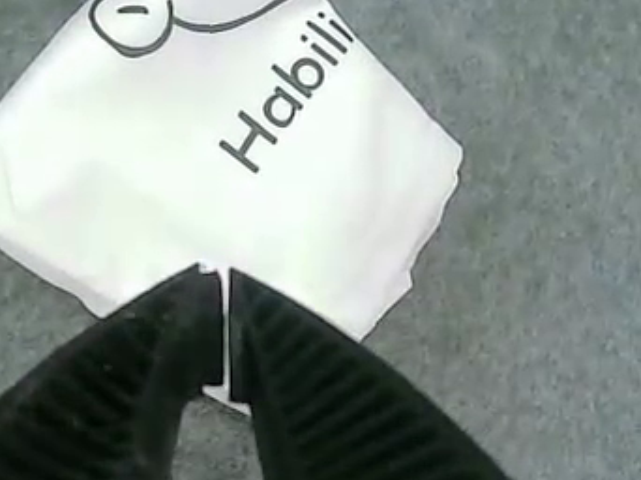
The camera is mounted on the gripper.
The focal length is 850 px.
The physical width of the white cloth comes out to 17 cm.
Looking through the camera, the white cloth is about 30 cm away.
